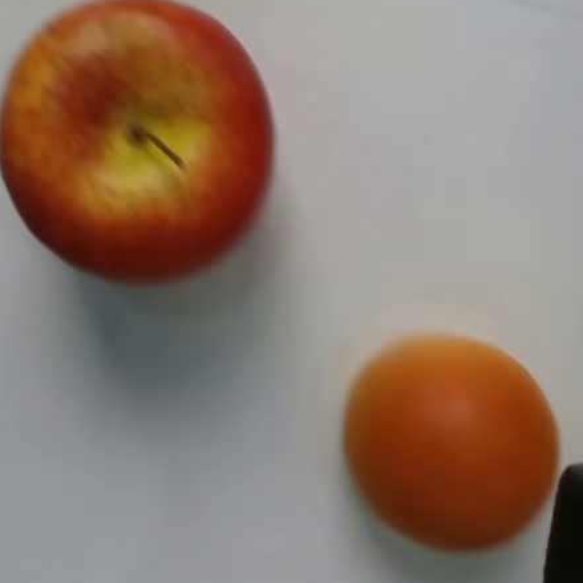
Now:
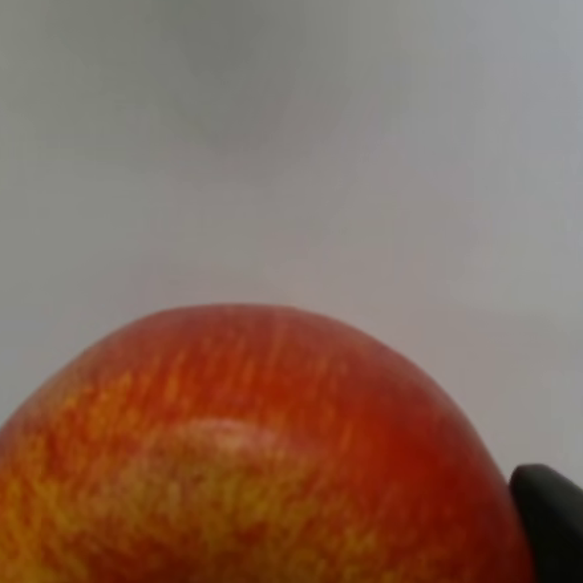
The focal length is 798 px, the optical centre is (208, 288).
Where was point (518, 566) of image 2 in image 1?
on the gripper
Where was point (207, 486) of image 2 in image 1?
[106, 29]
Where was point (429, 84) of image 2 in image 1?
out of view
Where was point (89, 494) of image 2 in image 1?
[57, 33]
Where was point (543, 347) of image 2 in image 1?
[299, 75]
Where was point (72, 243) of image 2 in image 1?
[45, 15]
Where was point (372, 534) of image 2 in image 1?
[173, 50]
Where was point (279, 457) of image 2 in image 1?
[136, 18]
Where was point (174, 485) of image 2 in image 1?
[93, 28]
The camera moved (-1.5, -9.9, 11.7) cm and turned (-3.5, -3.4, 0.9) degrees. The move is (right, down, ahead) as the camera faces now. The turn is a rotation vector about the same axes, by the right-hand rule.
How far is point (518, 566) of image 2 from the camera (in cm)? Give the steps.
Match in image 1: it moves with the camera, so can't triangulate
Depth by eye ≈ 9.4 cm
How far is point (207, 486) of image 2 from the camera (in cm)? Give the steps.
Match in image 1: (106, 29)
Lens distortion: small
With the camera's turn undone = (106, 29) rotated by (3.5, 3.4, -0.9) degrees = (148, -23)
Shift in y = -23 − 486 = -509 px
Pixels from centre = -23 − 288 = -311 px
Depth = (focal length × move down − pixels from centre × move ahead) ÷ shift = (798 × (-9.9) − (-311) × 11.7) ÷ (-509) = (-7900.2 − (-3638.7)) ÷ (-509) = -4261.5 ÷ (-509) = 8.4 cm
